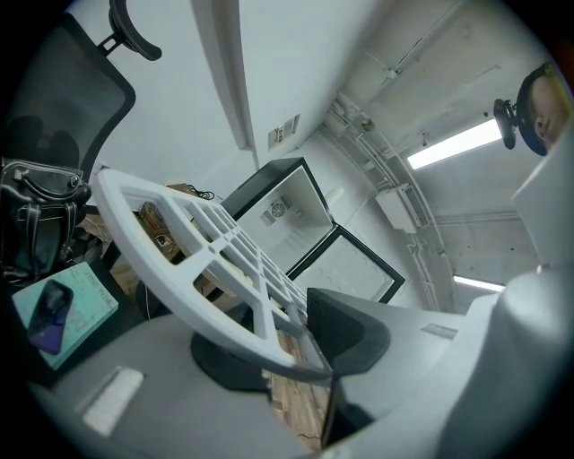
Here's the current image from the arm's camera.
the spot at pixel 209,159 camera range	117 centimetres
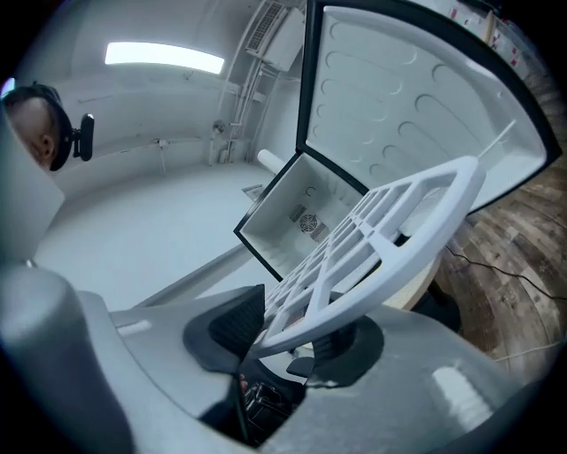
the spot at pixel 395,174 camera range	23 centimetres
